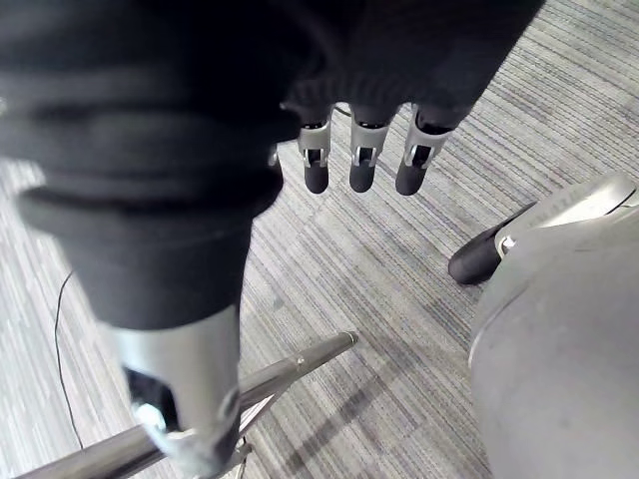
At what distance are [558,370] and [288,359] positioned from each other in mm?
305

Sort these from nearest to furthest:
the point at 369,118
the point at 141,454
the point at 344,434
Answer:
the point at 369,118 → the point at 141,454 → the point at 344,434

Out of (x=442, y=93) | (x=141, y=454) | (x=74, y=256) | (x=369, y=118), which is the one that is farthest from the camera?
(x=141, y=454)

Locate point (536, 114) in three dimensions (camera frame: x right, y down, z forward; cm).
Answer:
(36.4, -22.1, 48.9)

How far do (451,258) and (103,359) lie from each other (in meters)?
1.036

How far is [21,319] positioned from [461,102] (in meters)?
1.613

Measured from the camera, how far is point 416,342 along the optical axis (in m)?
0.557

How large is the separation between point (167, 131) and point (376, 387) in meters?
0.623

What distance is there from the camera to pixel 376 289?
0.596m

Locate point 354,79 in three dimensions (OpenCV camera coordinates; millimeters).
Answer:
(10, -40, 70)

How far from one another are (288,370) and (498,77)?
1.925 ft

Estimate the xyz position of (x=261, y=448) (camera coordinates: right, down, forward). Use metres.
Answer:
(-0.115, 0.448, 0.685)

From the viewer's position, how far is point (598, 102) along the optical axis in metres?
0.458

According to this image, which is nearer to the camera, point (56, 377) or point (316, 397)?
point (316, 397)

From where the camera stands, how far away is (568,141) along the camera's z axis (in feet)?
1.550

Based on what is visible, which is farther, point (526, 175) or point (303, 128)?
point (526, 175)

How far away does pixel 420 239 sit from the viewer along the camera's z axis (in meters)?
0.565

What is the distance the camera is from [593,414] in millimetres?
124

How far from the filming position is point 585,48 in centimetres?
46.7

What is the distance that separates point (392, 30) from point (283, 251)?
25.45 inches

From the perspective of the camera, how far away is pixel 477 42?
63mm

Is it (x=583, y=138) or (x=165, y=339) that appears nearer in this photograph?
(x=165, y=339)

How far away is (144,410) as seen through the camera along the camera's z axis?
0.097 metres
